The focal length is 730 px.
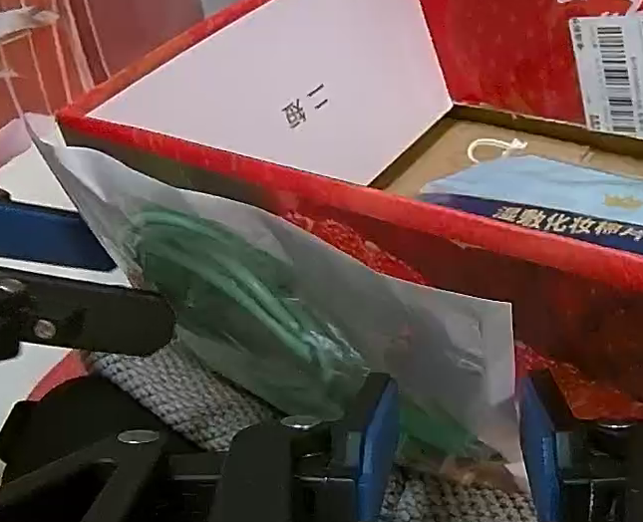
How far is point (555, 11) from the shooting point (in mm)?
346

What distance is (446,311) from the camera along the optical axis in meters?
0.140

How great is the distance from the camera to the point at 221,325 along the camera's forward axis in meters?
0.191

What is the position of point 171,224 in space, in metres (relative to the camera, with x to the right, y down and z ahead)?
(-0.035, -0.008, 0.172)

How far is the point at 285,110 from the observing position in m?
0.343

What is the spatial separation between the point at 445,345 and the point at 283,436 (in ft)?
0.187

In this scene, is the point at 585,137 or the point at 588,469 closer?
the point at 588,469

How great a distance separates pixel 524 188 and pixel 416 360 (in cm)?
20.2

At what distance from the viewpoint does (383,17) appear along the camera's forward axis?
0.382 meters

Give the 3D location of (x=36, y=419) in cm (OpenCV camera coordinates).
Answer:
(-11.3, 6.2, 27.1)

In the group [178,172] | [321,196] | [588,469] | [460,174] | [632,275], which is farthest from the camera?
[460,174]

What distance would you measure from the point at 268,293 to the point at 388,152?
244 millimetres

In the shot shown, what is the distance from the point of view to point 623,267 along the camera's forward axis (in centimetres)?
13.1

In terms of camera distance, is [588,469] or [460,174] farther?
[460,174]

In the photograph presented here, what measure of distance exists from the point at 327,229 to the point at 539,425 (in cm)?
7.7

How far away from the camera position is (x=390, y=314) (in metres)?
0.147

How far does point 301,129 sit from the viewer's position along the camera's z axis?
351 mm

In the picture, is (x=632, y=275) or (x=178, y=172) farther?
(x=178, y=172)

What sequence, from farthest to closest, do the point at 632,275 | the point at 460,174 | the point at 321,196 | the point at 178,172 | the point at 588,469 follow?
the point at 460,174 → the point at 178,172 → the point at 321,196 → the point at 632,275 → the point at 588,469

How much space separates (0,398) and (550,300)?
11.96 inches

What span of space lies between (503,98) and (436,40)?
52 millimetres

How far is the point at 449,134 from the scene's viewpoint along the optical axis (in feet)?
1.379

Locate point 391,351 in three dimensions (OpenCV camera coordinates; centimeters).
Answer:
(1.4, 1.8, 15.0)
